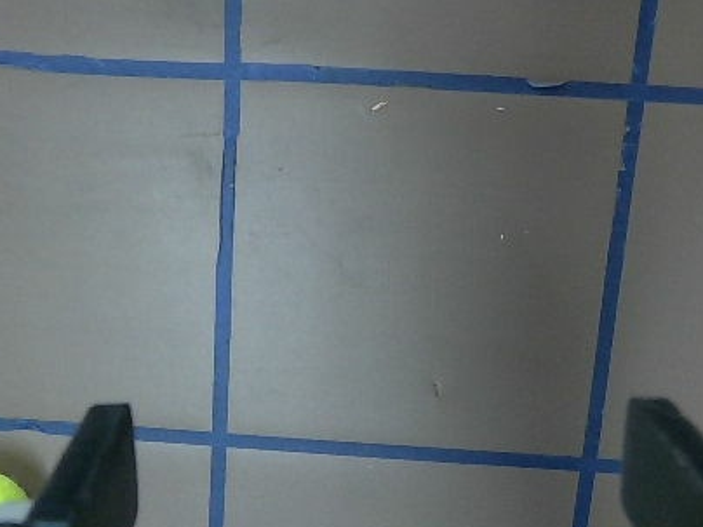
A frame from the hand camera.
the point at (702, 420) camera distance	531 millimetres
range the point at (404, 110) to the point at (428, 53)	36 millimetres
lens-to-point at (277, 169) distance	491 millimetres
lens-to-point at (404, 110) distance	482 millimetres
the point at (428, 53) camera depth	474 millimetres
